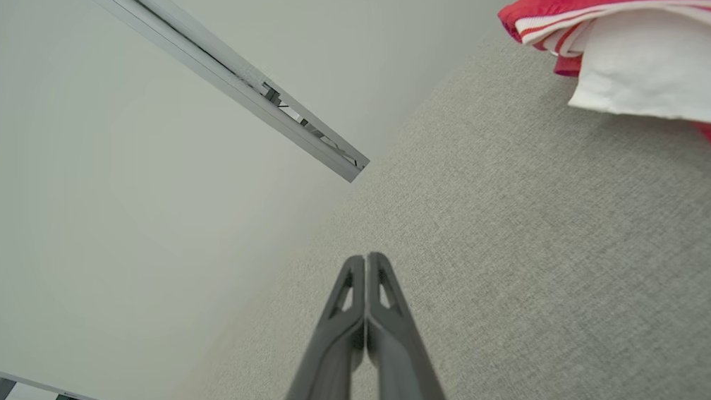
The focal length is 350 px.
[request] Say whether the point at [703, 161] sits closer to the lens than the point at [649, 336] does. True or false?
[reply] false
[request] How far off is the point at [542, 68] from whoever took this picture?
[reply] about 263 mm
[request] How far is the point at [437, 346] from me, looking through this camera?
[reply] about 186 mm
[request] How much distance lies between the point at [703, 161] and the point at [437, 346], point to point?
[reply] about 147 mm
